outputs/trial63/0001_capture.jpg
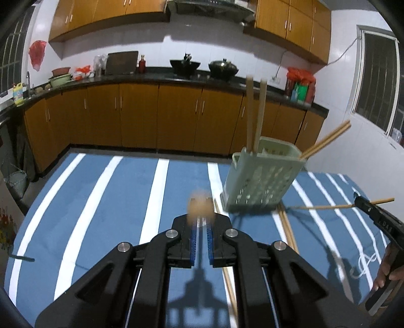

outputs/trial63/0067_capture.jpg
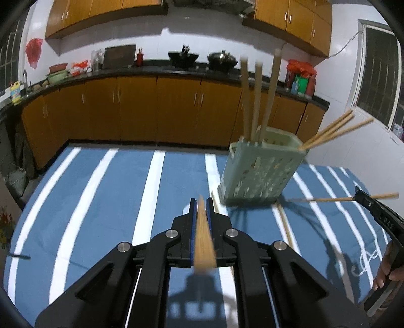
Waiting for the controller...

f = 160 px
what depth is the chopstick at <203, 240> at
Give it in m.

0.07 m.

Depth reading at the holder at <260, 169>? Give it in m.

0.24 m.

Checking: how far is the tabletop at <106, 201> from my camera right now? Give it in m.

0.25 m.

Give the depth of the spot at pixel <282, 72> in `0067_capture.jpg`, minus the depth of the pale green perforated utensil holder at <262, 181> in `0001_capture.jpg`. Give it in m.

1.36 m.

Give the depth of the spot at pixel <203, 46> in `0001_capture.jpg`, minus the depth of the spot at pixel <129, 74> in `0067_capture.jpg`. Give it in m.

0.36 m.

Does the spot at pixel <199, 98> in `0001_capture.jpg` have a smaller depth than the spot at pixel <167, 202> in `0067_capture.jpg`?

No.

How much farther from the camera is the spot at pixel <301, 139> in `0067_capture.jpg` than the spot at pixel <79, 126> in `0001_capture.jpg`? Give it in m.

0.35 m.

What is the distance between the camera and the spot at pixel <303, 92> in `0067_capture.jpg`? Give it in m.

1.57 m.

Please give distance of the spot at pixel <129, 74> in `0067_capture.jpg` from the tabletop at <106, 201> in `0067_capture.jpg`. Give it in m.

1.27 m.

